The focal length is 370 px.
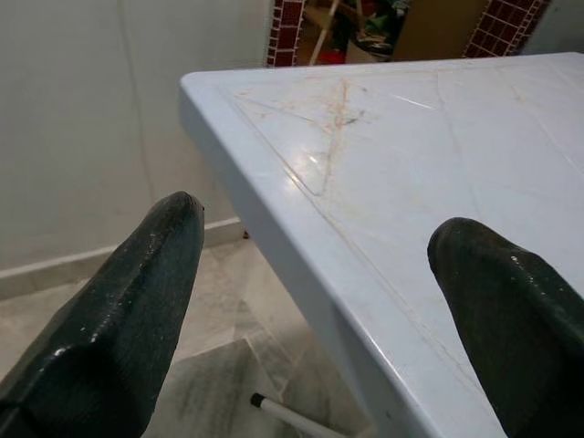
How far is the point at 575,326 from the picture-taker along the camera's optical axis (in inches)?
2.32

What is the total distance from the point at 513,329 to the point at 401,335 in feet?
0.360

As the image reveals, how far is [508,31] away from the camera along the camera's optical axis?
3.781 feet

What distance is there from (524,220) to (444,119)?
0.141m

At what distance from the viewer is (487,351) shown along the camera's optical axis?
77 mm

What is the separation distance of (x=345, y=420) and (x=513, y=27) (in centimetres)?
123.3

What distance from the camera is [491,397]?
0.252 feet

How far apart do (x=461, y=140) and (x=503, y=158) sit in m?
0.039

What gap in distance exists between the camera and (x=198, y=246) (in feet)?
0.322

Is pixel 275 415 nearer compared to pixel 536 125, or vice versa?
pixel 536 125

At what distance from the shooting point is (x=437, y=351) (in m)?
0.170

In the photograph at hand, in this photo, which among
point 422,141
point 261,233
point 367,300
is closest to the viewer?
point 367,300

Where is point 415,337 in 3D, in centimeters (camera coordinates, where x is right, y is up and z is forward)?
(5.9, -5.9, 17.3)

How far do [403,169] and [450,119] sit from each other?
5.01 inches

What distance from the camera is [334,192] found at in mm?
243

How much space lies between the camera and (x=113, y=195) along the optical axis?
86.5 cm

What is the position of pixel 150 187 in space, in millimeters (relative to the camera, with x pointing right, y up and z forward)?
(-346, 63, 896)

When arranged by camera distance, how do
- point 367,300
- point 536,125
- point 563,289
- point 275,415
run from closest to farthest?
point 563,289, point 367,300, point 536,125, point 275,415

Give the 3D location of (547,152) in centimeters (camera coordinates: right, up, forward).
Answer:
(25.0, 5.9, 35.5)

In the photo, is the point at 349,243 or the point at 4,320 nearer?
the point at 349,243

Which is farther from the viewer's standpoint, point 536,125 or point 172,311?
point 536,125

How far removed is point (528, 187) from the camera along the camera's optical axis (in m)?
0.298

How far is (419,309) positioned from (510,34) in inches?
51.18
